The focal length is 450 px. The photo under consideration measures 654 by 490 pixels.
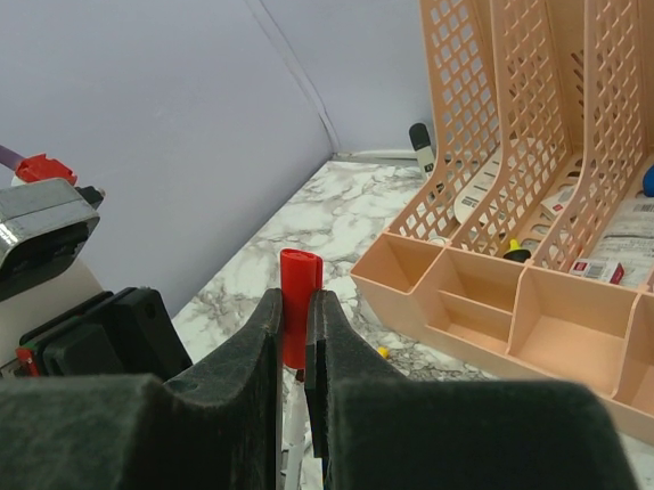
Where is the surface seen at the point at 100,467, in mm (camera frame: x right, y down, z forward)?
(-16, 15, 30)

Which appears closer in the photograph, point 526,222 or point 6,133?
point 526,222

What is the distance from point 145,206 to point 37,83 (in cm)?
21.7

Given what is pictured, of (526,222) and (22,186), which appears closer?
(22,186)

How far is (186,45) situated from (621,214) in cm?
63.6

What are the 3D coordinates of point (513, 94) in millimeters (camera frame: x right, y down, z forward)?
(190, -154, 455)

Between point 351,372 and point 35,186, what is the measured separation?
149mm

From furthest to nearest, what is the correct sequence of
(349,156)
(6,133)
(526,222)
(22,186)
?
(349,156) > (6,133) > (526,222) > (22,186)

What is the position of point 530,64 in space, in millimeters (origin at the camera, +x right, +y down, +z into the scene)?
(210, -187, 461)

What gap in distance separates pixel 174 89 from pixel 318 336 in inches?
27.24

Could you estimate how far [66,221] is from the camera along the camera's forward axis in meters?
0.165

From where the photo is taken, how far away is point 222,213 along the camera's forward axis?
2.576 feet

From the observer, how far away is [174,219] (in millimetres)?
734

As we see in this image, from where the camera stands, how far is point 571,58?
1.567 feet

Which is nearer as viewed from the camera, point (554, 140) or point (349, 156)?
point (554, 140)

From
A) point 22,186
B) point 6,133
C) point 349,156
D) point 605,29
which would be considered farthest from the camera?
point 349,156

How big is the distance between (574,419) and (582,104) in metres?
0.576

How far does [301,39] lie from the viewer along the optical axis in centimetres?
74.6

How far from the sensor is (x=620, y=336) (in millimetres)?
347

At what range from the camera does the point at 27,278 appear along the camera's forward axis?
6.81 inches

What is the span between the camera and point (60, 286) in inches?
7.65

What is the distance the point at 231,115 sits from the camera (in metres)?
0.762

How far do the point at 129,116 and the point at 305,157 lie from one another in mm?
332
